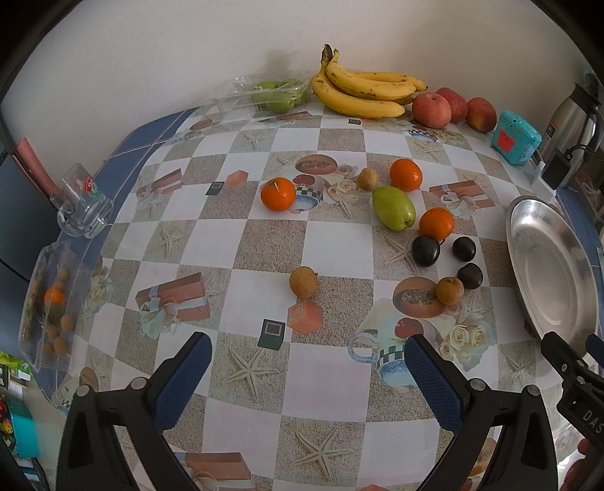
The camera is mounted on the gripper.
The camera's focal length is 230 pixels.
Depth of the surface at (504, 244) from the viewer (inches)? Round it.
approx. 8 inches
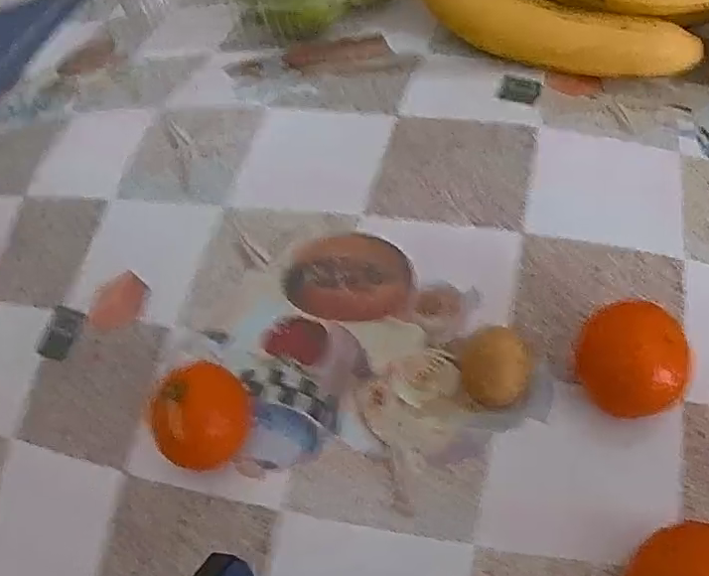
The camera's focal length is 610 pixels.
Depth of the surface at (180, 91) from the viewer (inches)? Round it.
approx. 13 inches
